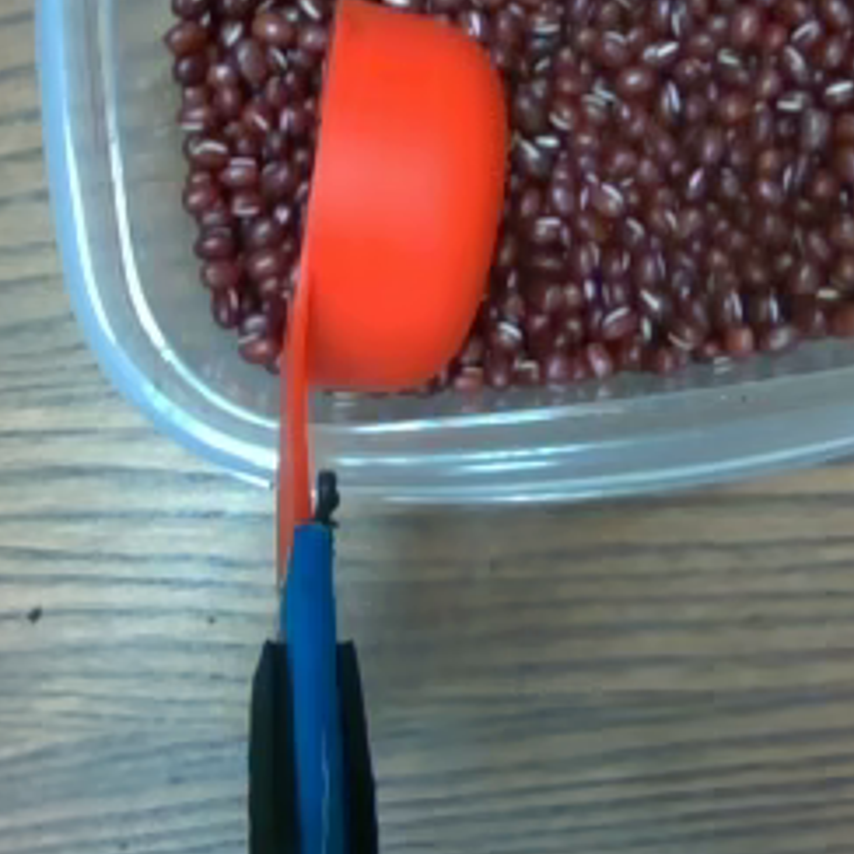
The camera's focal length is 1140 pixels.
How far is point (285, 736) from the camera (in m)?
0.119
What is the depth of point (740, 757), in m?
0.233
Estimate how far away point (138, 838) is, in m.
0.241
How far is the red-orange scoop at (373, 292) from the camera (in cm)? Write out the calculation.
Physical size ≈ 2.7 cm
Endpoints: (297, 282), (474, 307)
Size in the image = sqrt((474 - 297)^2 + (307 - 282)^2) = 179 px
Distance from the camera = focal length * physical size / size in the image = 1140 * 2.7 / 179 = 17.2 cm
